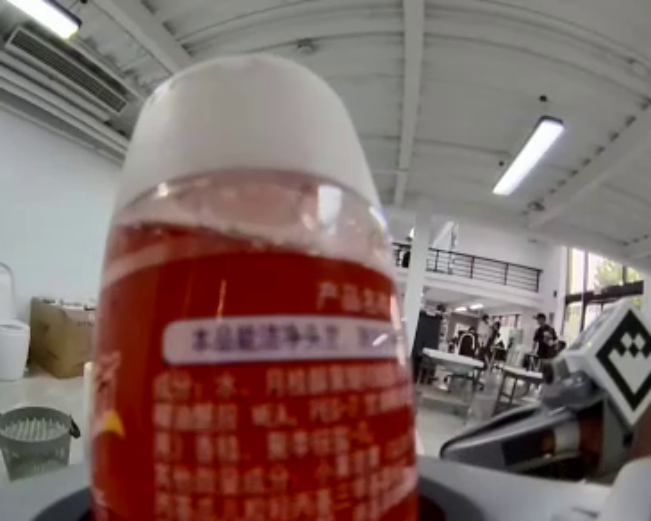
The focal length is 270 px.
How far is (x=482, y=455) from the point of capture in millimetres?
166

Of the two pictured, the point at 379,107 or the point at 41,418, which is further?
the point at 379,107

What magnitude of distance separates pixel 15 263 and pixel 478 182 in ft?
16.504

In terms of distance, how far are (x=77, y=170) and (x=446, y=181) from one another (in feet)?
13.929

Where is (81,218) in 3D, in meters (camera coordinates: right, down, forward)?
(-2.626, -0.616, 2.243)

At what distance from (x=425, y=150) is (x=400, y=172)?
35.6 cm

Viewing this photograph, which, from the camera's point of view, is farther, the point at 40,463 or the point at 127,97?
the point at 127,97

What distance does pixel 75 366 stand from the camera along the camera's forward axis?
1567 millimetres

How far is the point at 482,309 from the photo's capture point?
7.221 meters

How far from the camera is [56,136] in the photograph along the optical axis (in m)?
1.883

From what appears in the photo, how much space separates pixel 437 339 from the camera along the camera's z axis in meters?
3.708

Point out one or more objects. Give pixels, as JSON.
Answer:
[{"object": "bottle", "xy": [257, 398]}]

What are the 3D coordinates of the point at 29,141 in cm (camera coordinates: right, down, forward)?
(-269.9, -138.3, 160.1)

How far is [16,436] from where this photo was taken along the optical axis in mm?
489

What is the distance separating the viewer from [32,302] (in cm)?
162.3

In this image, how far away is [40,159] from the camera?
5.678ft

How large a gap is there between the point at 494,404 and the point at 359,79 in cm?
392.2

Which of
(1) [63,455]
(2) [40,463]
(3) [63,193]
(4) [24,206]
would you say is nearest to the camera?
(2) [40,463]
